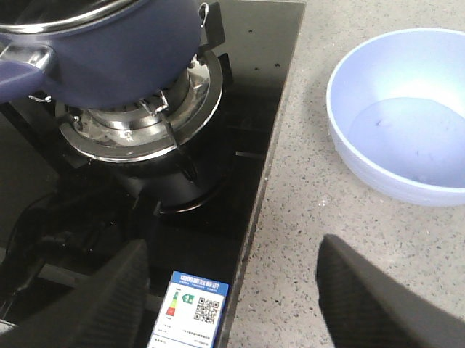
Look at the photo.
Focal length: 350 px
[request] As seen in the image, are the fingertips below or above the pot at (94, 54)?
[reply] below
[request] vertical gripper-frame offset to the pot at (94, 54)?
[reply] 0.057m up
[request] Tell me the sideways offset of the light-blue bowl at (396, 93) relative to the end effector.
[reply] 0.150m right
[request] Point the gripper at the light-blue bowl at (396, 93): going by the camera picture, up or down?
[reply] up
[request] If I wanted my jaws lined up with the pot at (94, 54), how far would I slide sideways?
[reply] 0.095m left
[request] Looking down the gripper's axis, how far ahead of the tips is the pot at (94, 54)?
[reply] 0.160m
